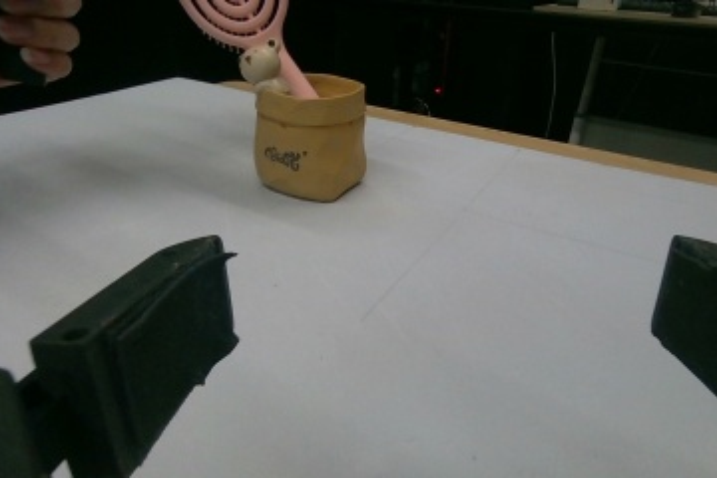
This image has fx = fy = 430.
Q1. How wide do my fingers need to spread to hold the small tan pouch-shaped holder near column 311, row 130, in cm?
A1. roughly 7.7 cm

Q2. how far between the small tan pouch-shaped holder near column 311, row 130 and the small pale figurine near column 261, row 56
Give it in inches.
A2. Around 2.3 in.

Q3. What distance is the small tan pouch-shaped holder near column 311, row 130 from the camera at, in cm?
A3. 29.1 cm, roughly.

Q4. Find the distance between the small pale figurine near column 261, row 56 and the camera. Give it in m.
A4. 0.285 m or so.

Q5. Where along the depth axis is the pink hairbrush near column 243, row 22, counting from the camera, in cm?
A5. Its depth is about 28.8 cm.

